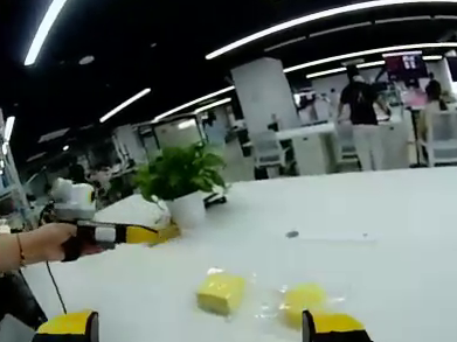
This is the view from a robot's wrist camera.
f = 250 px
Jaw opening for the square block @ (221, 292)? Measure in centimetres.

8.9 cm or so.

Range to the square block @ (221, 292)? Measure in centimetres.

Depth: 46.5 cm.

